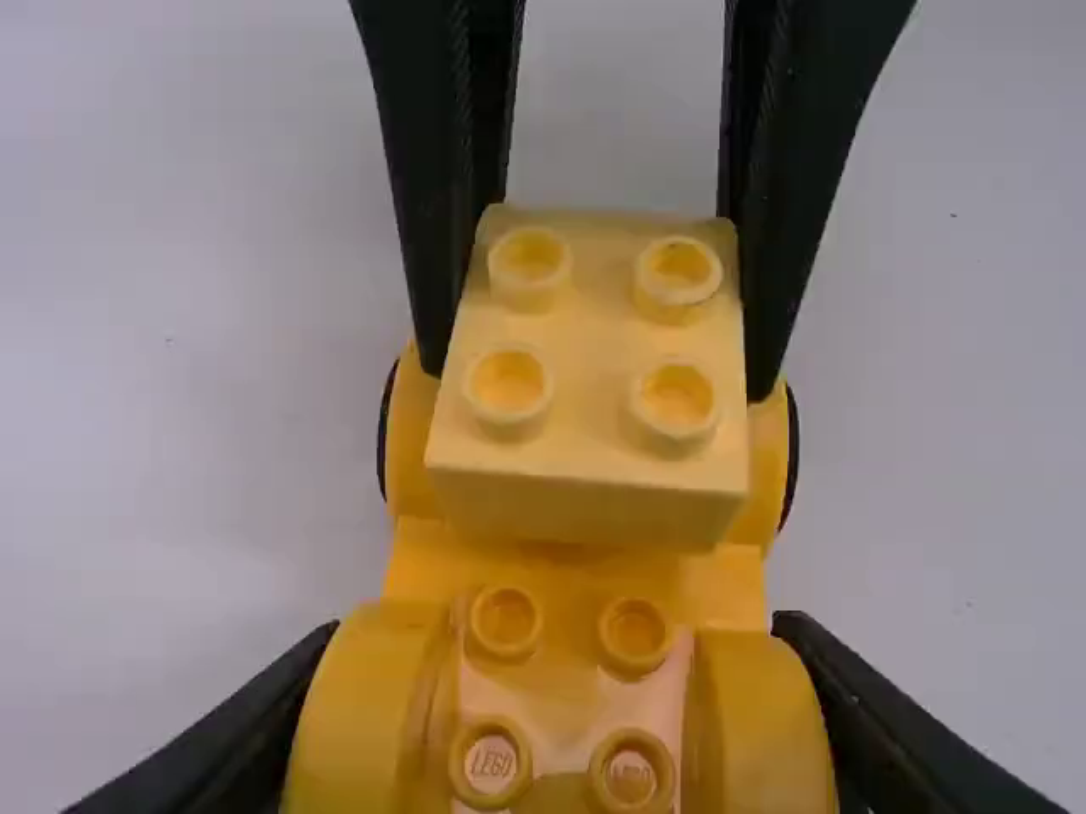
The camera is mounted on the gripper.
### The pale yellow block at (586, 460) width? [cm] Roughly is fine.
3

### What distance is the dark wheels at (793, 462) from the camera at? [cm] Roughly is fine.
10

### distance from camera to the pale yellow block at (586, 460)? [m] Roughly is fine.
0.07

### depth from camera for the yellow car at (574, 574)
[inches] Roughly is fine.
4

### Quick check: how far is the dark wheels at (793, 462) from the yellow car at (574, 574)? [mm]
38

